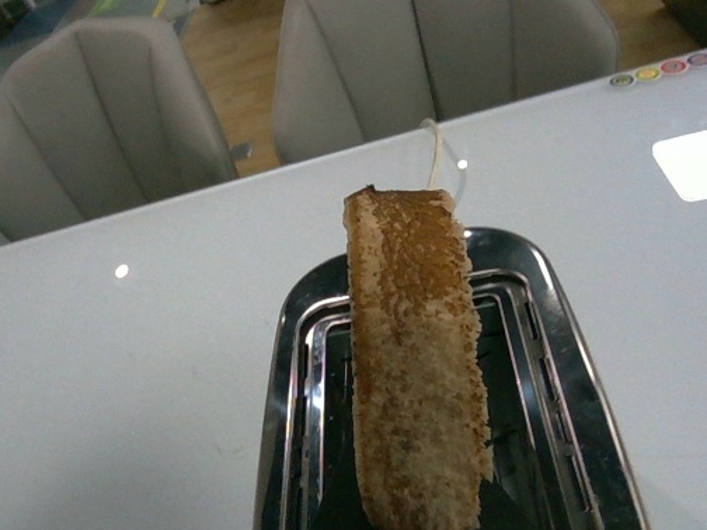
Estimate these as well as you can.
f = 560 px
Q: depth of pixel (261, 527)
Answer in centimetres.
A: 23.1 cm
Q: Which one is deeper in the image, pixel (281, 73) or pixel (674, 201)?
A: pixel (281, 73)
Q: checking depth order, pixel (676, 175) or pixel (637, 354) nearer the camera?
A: pixel (637, 354)
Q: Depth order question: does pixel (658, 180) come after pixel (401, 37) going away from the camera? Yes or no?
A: no
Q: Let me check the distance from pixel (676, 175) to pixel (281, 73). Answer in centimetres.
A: 52.1 cm
